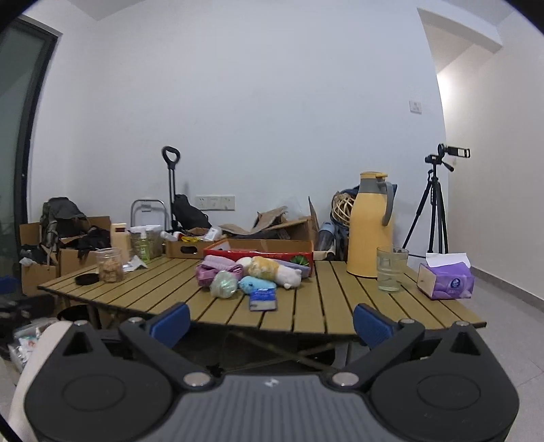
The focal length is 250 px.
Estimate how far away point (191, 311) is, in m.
0.486
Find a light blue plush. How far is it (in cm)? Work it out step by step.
Pixel: (248, 284)
Edge pixels: (239, 287), (268, 280)
Apparent span = sqrt((268 - 239)**2 + (287 - 280)**2) = 30 px
Physical span ~ 6.9 cm
Depth = focal length * physical span / apparent span = 250 * 6.9 / 30 = 57.5 cm
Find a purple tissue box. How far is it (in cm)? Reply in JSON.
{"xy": [452, 281], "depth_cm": 49.3}
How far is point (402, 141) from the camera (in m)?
1.337
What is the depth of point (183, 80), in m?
1.381
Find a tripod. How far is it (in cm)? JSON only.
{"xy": [433, 184], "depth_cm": 109.3}
